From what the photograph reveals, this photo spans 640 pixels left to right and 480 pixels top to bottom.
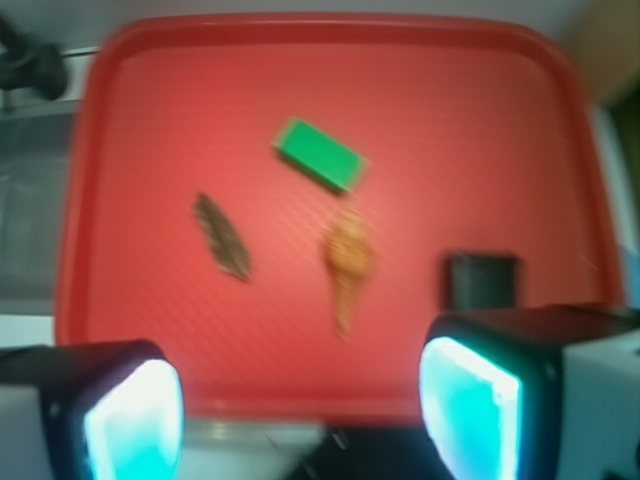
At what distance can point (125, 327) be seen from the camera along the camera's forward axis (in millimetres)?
223

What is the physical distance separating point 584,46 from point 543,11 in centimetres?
4.6

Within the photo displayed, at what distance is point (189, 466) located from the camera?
0.684ft

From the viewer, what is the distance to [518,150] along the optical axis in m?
0.268

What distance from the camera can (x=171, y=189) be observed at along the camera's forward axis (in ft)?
0.800

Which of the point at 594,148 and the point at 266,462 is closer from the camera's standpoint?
the point at 266,462

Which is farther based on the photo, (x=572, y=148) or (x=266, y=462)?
(x=572, y=148)

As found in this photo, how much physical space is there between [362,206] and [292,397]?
14.1cm

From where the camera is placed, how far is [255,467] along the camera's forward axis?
0.211 m

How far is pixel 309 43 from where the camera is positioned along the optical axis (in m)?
0.275

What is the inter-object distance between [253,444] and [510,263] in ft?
0.695

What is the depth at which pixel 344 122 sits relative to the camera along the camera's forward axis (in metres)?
0.262

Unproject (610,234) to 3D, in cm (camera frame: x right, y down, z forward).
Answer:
(22.3, -0.4, 24.6)

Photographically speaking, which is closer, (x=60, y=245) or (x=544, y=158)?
(x=60, y=245)

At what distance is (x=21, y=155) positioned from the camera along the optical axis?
0.245 metres

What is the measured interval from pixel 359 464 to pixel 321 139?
0.717 feet

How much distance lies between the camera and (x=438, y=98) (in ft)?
0.892

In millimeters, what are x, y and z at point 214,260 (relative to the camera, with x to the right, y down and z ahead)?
(-75, 14, 235)

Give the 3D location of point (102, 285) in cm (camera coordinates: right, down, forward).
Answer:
(-15.5, 3.3, 22.7)

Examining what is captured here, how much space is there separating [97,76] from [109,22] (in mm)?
54

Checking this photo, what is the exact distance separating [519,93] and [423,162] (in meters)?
0.112
